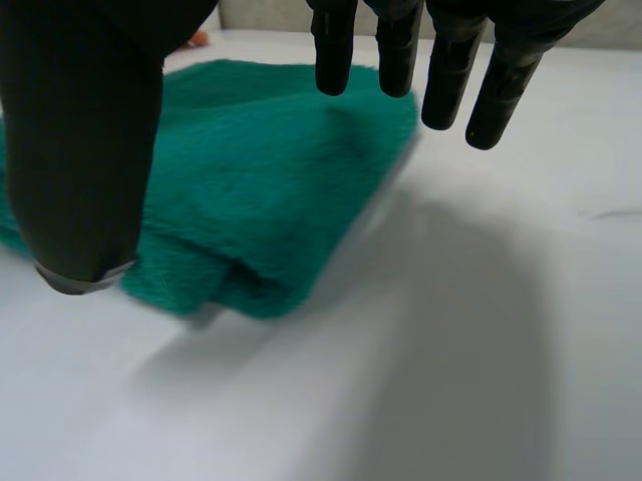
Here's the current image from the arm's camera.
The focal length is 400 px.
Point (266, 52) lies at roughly 0.60 m from the camera.
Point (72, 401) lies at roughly 0.12 m from the camera.
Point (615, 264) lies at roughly 0.16 m from the camera.
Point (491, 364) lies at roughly 0.13 m from the camera.
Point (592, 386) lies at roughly 0.12 m from the camera.
